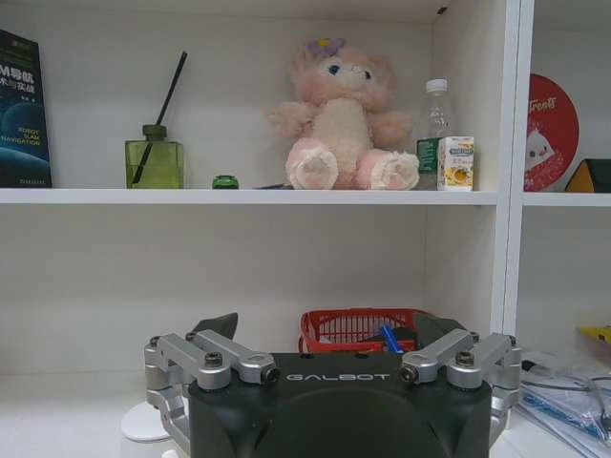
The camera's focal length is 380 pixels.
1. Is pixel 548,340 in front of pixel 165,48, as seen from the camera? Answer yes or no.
No
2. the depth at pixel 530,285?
78.4cm
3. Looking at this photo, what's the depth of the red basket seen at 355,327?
74.9cm
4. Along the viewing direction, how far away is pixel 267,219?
72.3cm
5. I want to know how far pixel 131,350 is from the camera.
72.6cm
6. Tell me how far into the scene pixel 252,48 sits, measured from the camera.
69.0cm
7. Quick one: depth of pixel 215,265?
72.3cm
